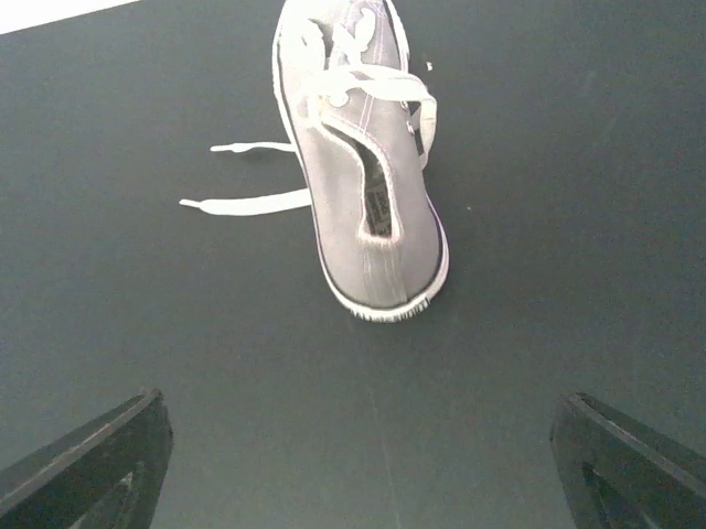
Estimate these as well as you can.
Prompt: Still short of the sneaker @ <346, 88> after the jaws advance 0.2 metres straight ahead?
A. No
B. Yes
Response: A

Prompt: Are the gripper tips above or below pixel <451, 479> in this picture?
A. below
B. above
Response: B

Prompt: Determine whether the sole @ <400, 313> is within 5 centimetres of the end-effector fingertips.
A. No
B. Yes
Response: A

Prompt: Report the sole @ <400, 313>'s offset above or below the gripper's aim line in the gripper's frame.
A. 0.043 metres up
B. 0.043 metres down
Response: B

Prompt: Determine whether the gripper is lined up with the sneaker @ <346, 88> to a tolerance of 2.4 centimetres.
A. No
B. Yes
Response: A

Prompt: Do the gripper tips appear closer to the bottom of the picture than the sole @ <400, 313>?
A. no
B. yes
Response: B

